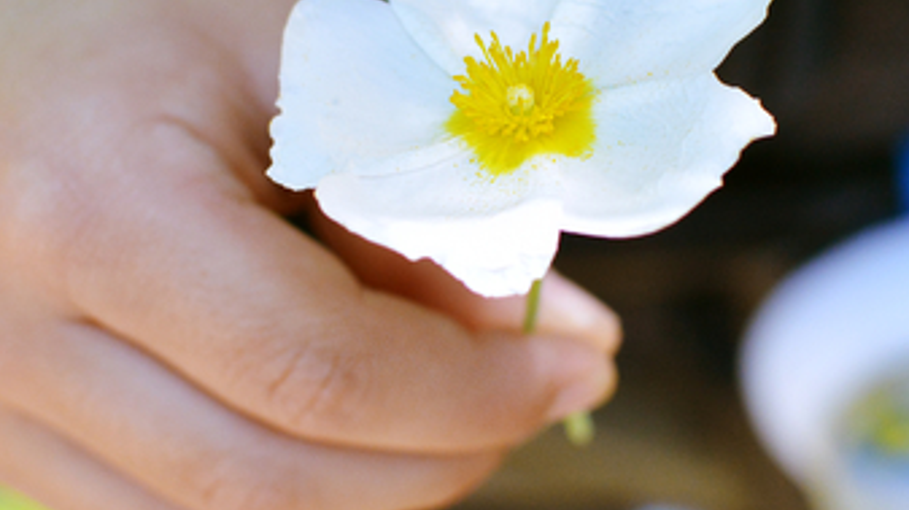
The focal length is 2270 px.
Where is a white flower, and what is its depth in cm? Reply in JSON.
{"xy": [516, 95], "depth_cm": 26.1}
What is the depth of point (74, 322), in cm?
28.2
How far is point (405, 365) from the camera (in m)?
0.272
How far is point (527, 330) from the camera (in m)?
0.280
